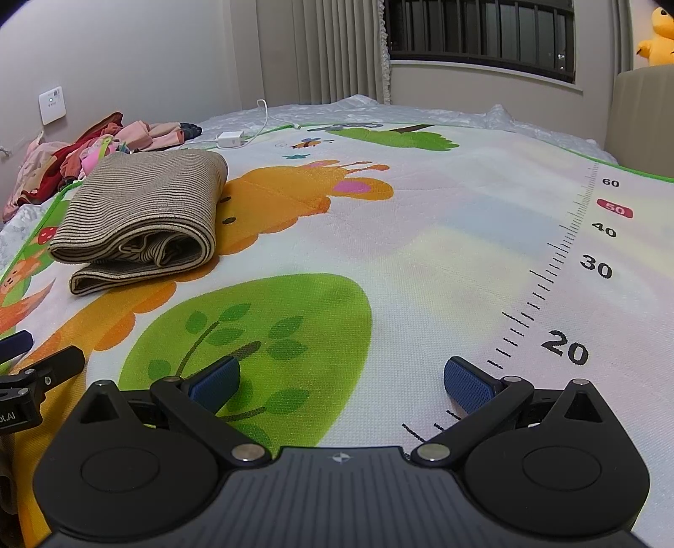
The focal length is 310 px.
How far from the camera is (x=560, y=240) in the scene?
0.735 feet

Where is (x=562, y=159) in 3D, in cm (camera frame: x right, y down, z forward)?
(39.3, -22.3, 41.6)

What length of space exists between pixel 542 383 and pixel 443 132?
59.3 centimetres

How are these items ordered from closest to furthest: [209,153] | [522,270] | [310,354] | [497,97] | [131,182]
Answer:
[310,354] < [522,270] < [131,182] < [209,153] < [497,97]

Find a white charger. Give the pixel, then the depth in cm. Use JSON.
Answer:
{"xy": [229, 139], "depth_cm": 62.4}

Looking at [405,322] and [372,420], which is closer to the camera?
[372,420]

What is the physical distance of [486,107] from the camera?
62.07 inches

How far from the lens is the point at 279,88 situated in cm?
186.2

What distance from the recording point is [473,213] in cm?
26.7

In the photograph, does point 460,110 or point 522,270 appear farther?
point 460,110

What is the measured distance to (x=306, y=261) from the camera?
224 mm

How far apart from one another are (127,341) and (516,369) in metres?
0.23

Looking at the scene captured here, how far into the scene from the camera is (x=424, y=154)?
43.4 centimetres

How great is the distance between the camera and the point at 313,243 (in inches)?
9.48

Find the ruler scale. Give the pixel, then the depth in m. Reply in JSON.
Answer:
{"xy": [560, 270], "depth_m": 0.193}

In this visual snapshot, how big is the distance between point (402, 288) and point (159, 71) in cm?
179.3

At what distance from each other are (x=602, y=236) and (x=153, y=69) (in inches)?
73.71

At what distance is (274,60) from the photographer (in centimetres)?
172.3

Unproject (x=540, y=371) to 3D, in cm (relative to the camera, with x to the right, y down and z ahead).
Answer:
(10.2, 4.3, 13.2)
